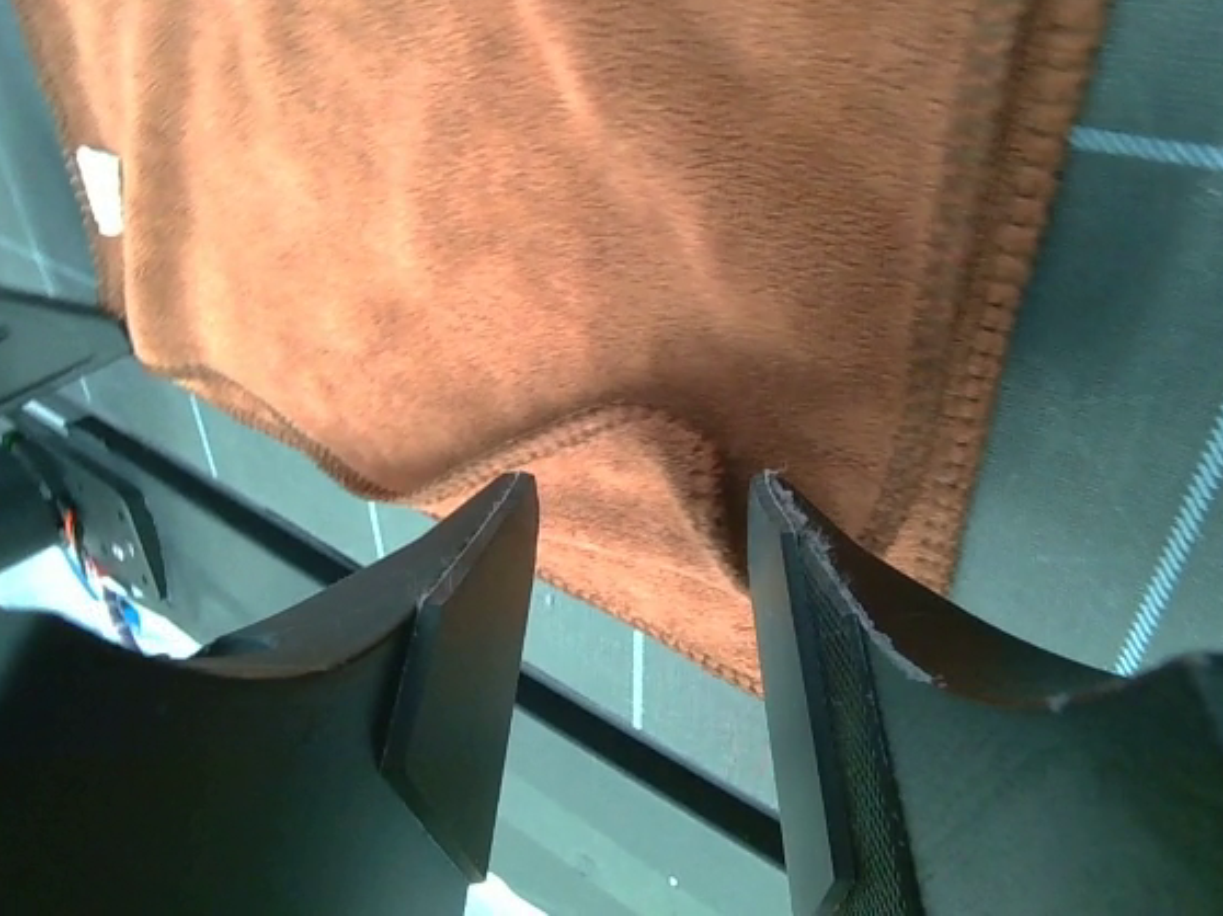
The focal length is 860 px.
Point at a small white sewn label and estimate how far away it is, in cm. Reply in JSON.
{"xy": [97, 165], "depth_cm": 26.9}
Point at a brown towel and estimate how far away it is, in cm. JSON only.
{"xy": [630, 182], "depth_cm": 15.5}
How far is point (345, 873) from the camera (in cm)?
6.9
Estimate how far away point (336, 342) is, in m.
0.237
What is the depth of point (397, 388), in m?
0.229
